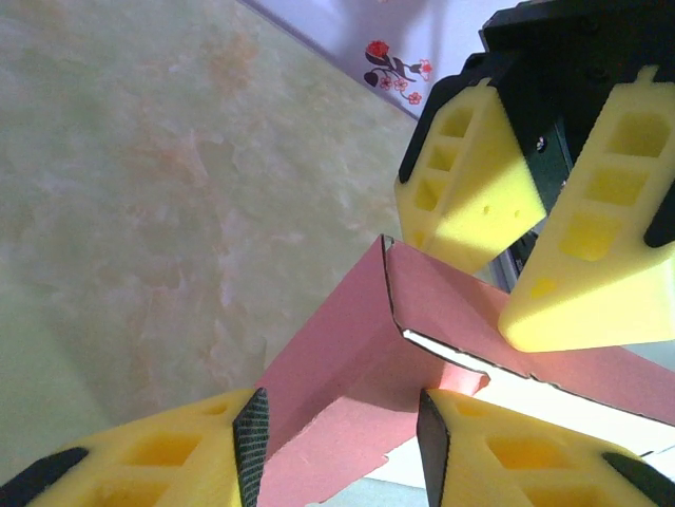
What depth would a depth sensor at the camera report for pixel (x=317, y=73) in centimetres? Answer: 47.9 centimetres
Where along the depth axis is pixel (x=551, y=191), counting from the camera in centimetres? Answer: 15.0 centimetres
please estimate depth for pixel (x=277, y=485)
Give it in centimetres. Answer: 12.3 centimetres
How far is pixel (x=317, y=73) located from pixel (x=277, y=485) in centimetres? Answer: 45.1 centimetres
